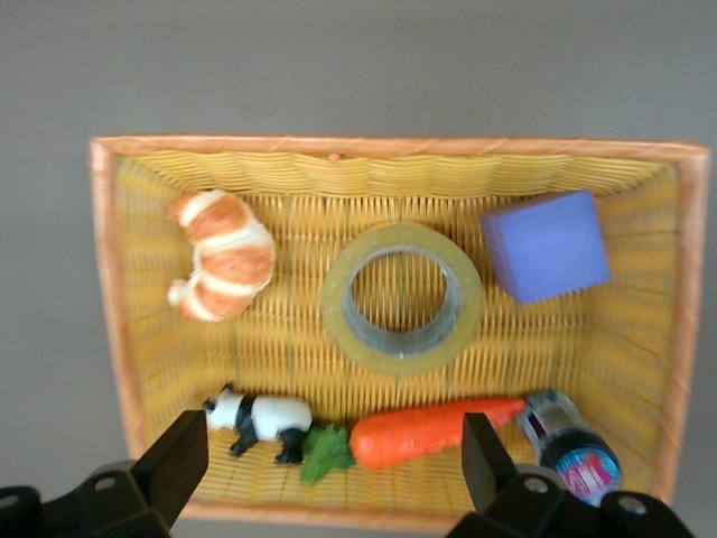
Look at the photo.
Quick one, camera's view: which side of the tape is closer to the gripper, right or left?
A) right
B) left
B) left
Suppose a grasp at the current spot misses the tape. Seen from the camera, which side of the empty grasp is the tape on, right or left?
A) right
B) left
A) right
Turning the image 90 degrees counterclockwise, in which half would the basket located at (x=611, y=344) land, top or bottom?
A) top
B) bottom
A) top
